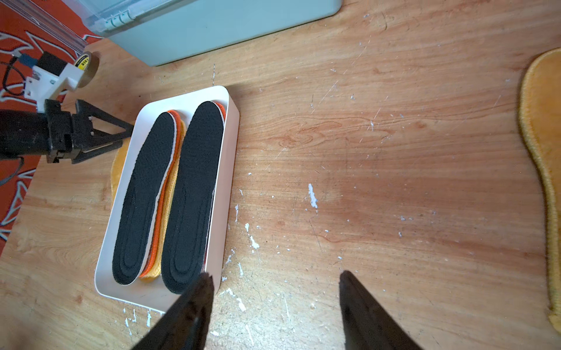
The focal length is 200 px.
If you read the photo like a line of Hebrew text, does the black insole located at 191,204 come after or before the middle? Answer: After.
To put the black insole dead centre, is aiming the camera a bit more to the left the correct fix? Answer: Yes.
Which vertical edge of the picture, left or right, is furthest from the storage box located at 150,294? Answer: Right.
